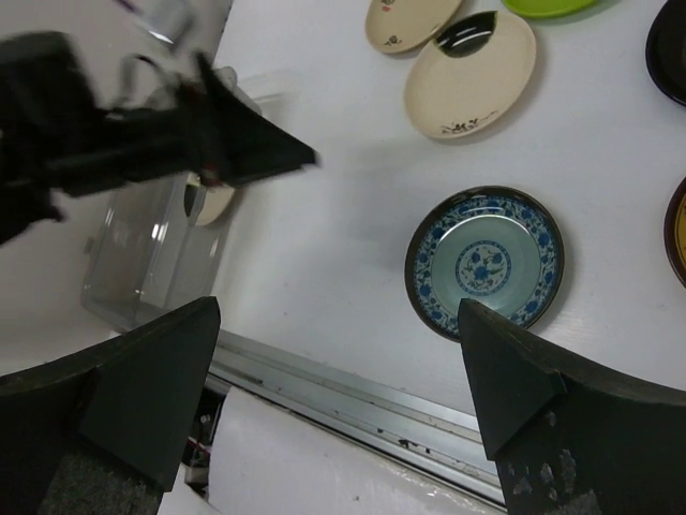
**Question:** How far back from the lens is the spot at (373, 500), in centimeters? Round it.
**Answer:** about 40 cm

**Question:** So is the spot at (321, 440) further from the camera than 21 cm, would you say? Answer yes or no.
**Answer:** yes

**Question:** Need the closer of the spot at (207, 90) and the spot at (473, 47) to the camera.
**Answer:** the spot at (207, 90)

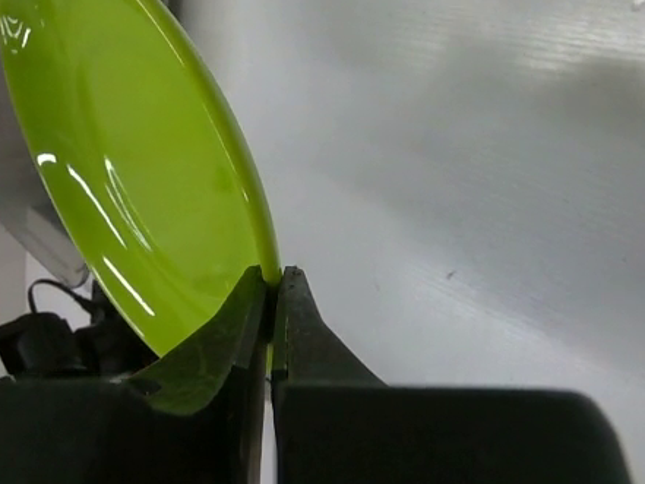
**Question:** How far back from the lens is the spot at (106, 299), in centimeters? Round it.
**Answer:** about 65 cm

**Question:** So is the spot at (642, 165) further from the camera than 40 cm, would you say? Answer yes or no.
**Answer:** no

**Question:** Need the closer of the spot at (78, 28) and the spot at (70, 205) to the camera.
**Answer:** the spot at (78, 28)

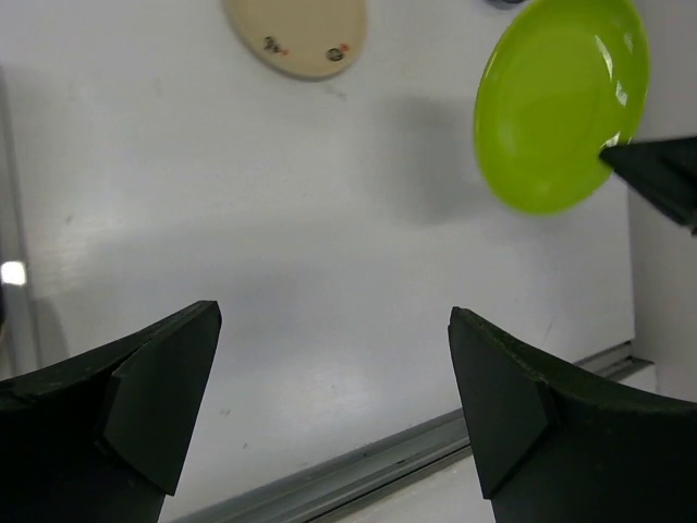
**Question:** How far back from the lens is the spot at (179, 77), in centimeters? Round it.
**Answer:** about 37 cm

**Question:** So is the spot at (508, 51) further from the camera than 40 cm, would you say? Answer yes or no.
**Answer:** no

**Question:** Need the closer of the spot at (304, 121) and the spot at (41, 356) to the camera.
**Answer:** the spot at (41, 356)

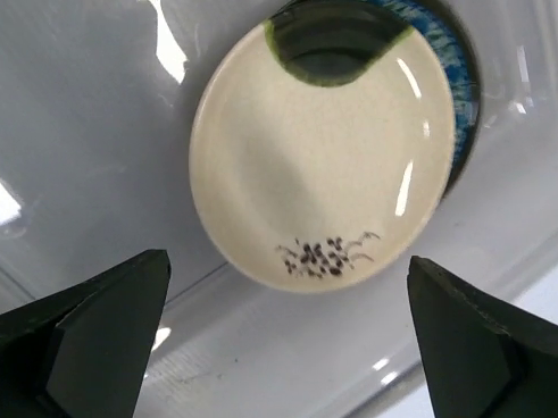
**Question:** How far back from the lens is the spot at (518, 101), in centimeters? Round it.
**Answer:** about 30 cm

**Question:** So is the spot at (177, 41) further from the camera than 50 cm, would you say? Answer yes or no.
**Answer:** no

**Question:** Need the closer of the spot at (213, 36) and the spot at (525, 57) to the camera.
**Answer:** the spot at (213, 36)

